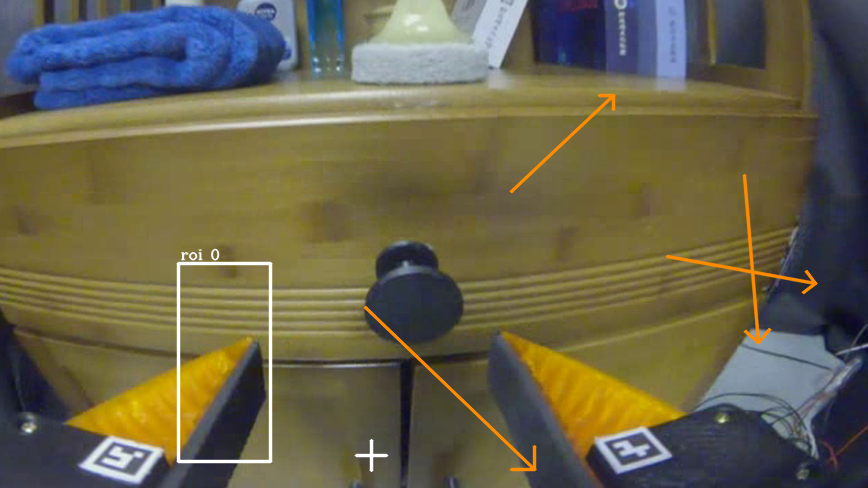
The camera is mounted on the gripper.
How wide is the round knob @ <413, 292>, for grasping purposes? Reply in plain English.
Just about 0.036 m.

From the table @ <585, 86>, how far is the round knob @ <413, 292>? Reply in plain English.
It's about 0.145 m.

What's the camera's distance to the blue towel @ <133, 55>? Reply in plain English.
Roughly 0.229 m.

